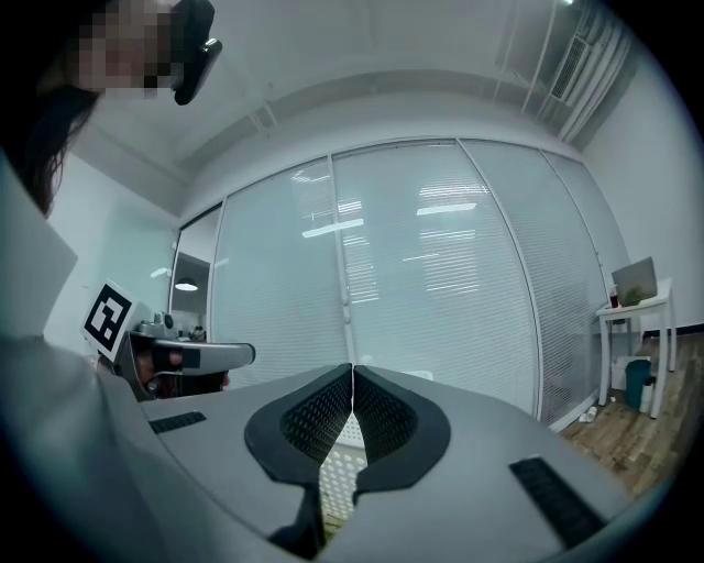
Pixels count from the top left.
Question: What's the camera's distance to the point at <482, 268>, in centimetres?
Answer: ~79.1 centimetres.

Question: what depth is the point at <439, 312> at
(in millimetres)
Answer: ~794 millimetres.

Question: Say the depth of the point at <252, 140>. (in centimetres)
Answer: ~143.2 centimetres.

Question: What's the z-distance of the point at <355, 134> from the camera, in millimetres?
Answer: ~1159 millimetres.

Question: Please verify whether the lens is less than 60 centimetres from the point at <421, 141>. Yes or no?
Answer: No.

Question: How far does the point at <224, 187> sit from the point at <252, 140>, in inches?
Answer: ~29.3 inches.

